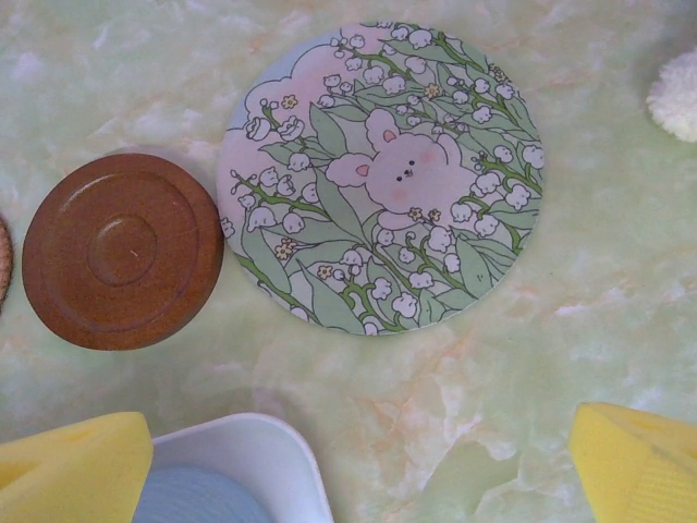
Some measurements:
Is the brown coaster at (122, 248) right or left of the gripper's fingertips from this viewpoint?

left

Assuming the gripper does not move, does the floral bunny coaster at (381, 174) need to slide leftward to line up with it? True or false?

True.

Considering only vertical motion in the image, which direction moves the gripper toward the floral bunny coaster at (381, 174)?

up

